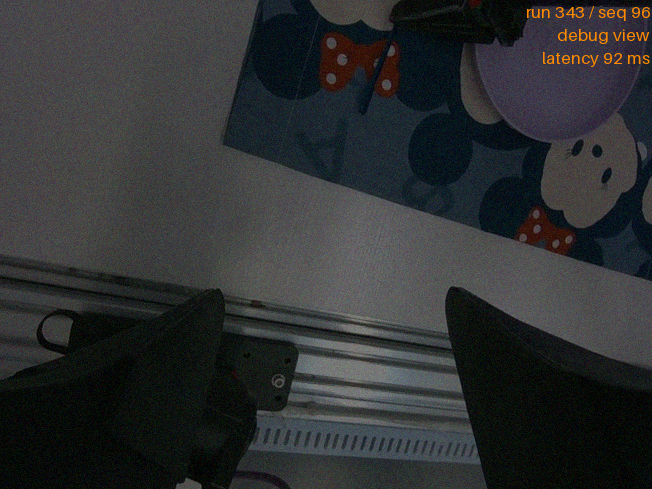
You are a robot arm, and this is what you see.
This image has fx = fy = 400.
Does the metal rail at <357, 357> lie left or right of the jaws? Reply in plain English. Aligning the TCP with the metal rail at <357, 357> requires a shift to the right.
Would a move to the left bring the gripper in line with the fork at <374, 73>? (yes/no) No
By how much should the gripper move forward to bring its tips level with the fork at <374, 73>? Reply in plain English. The axial distance from the jaws to the fork at <374, 73> is 27.5 cm.
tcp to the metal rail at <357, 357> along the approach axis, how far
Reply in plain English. The approach depth from the fingertips to the metal rail at <357, 357> is about 9.7 cm.
